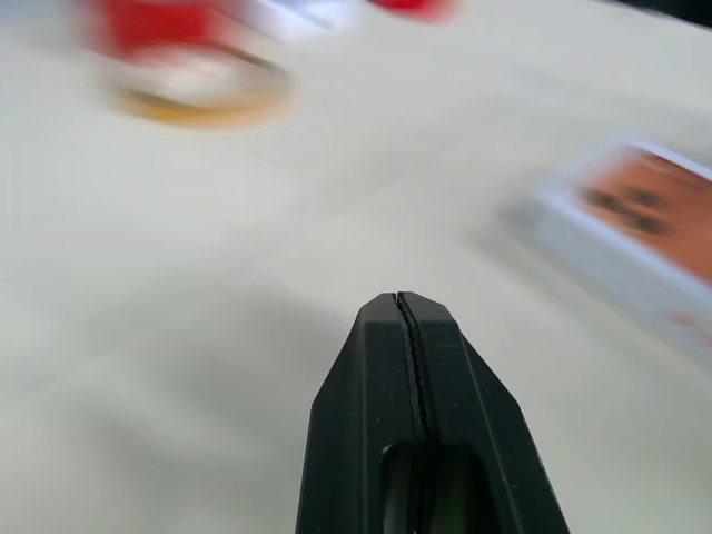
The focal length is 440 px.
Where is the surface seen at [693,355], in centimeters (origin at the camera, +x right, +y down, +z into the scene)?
(16.5, 4.2, 21.1)

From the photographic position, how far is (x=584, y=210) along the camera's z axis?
0.242 metres

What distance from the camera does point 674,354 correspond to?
212 millimetres

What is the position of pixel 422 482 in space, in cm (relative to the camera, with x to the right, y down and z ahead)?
(0.9, 3.0, 6.2)

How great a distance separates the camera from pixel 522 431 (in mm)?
60

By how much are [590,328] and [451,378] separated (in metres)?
0.192

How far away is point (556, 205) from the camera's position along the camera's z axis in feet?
0.815

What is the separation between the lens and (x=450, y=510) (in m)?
0.061

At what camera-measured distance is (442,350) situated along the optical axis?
68mm

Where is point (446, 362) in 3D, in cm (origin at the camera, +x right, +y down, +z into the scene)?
(1.4, 1.4, 6.7)

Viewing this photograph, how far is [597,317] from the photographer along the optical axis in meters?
0.228

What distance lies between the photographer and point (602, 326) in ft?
0.734

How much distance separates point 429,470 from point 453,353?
0.017 metres

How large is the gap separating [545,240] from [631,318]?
6.5 centimetres

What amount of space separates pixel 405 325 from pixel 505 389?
19 millimetres

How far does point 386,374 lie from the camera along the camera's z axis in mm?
66
